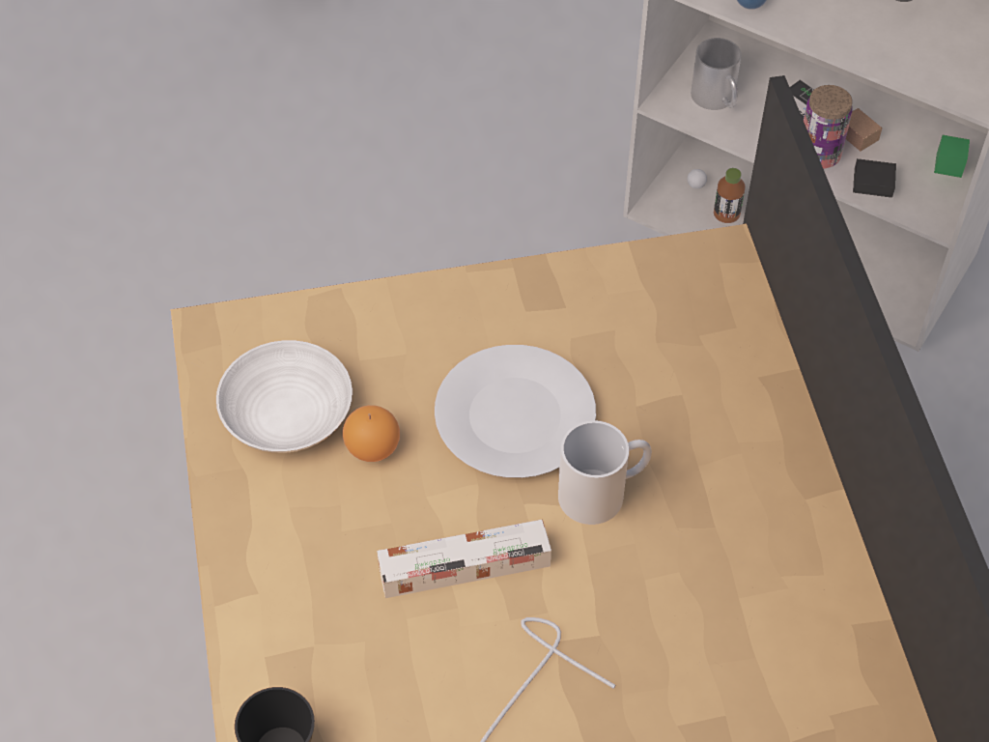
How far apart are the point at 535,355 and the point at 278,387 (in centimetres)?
33.5

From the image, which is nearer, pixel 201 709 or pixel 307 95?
pixel 201 709

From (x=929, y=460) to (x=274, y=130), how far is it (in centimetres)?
204.1

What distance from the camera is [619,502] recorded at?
2.089m

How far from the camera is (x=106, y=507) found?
9.904 ft

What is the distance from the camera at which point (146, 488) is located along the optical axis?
3.042m

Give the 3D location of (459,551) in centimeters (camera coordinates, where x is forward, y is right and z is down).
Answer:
(202.8, -4.2, 21.3)

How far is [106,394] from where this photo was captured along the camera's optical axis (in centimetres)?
316.1

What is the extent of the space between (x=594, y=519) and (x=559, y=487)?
5.7 cm

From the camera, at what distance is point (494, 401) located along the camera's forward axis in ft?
7.211

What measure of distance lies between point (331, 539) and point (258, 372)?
10.27 inches

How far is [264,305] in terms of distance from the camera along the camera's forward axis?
7.525 feet

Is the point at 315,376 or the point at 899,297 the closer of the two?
the point at 315,376

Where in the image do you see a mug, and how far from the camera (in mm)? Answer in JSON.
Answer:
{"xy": [596, 458], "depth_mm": 2116}

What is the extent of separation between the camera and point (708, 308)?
7.520 feet

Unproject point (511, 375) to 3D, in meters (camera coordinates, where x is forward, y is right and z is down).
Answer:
(2.221, 0.022, 0.006)

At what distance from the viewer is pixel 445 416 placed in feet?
7.126

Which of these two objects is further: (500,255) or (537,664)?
(500,255)
